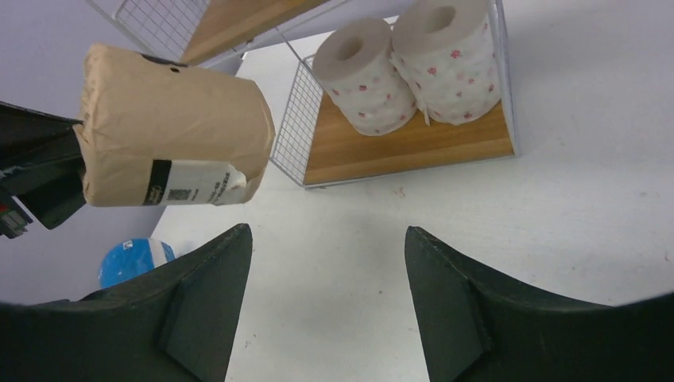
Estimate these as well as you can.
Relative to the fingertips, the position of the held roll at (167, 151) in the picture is higher.
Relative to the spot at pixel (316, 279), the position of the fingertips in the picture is higher.
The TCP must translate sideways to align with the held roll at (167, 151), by 0.099 metres left.
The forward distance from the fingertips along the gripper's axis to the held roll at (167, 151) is 0.072 metres.
